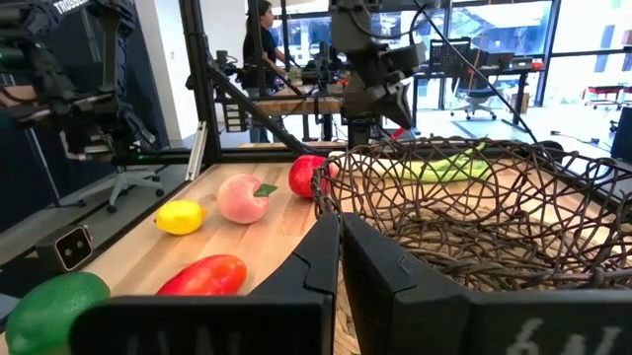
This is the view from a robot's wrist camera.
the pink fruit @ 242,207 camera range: 47.7 cm
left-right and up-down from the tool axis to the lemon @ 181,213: left by 20.6 cm, down by 15.6 cm
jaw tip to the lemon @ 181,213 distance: 41.4 cm
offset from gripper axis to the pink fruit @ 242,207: left by 11.9 cm, down by 15.2 cm
